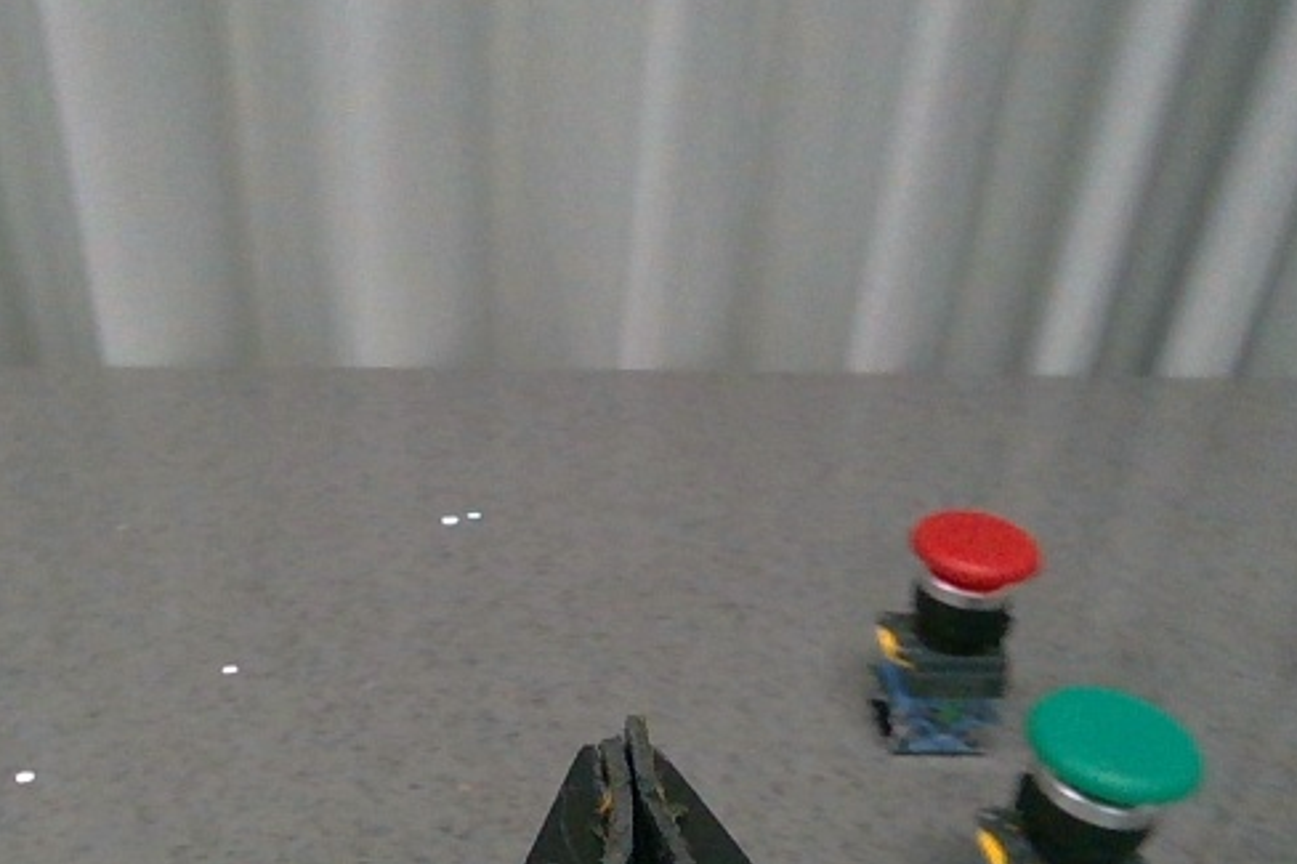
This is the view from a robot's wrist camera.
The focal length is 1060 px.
nearest pick (the green button located at x=1109, y=745, the red-capped button located at x=974, y=551)	the green button
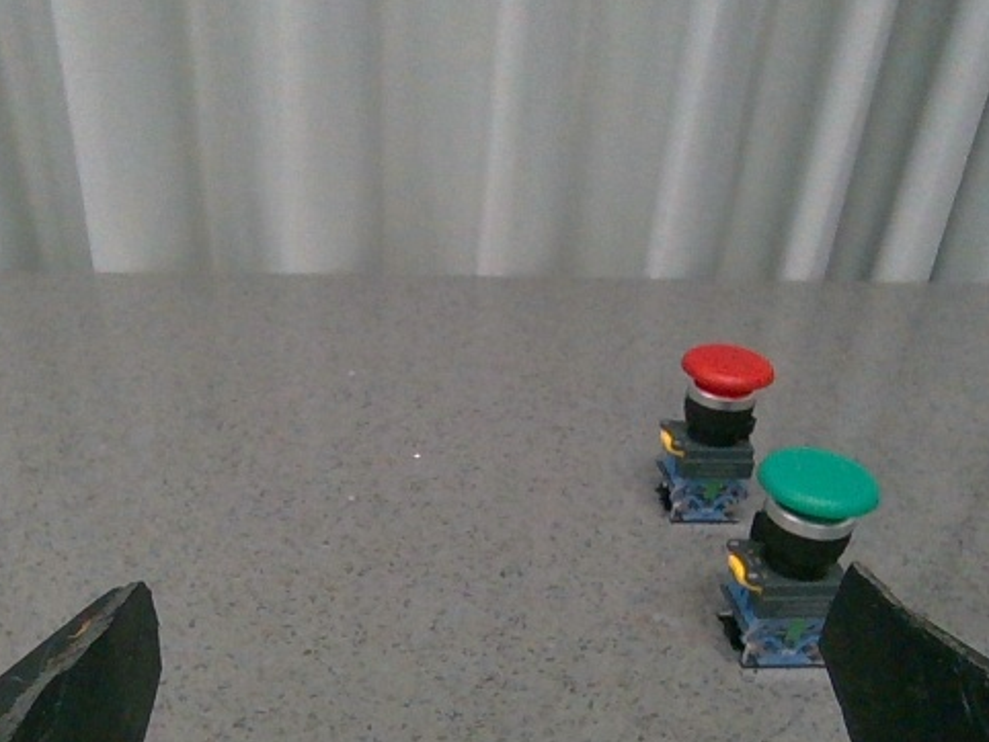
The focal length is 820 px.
nearest pick (the red-capped button located at x=725, y=372, the green button located at x=821, y=484)	the green button
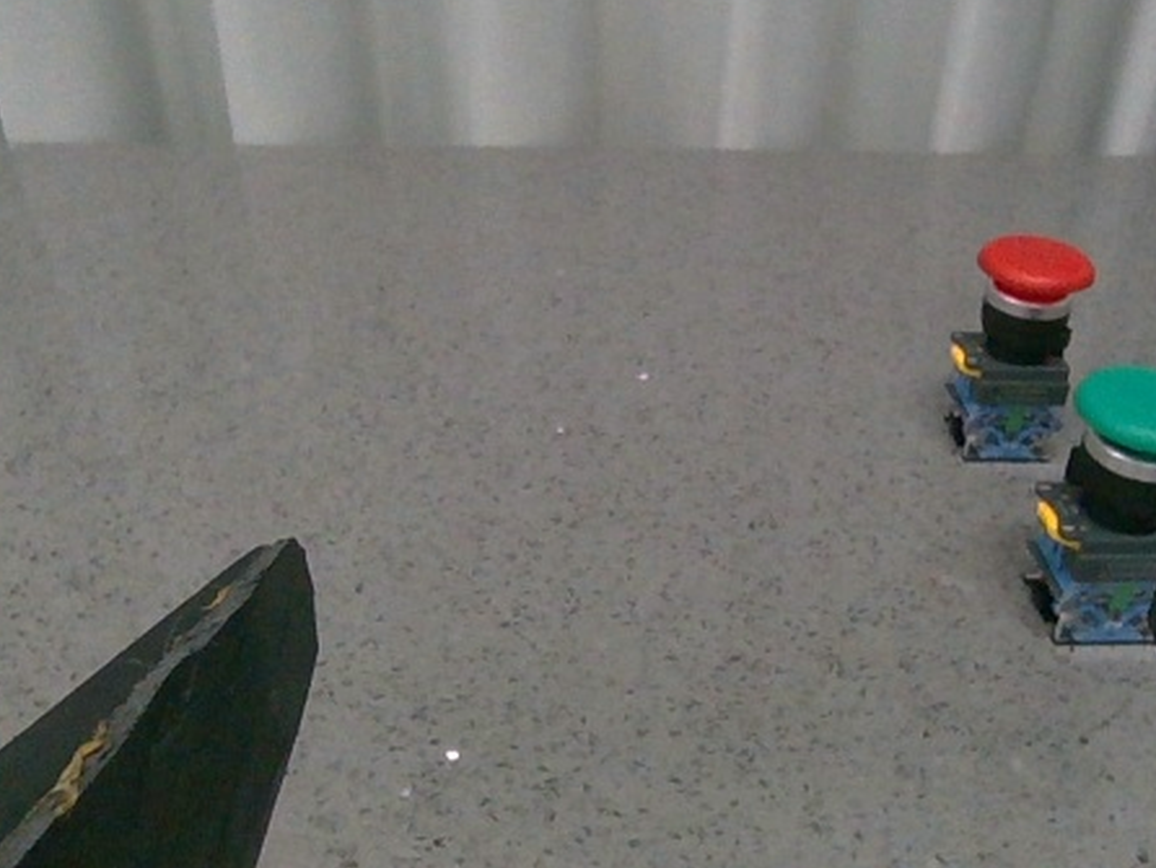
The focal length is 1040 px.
nearest pick (the green button located at x=1146, y=410, the red-capped button located at x=1030, y=268)	the green button
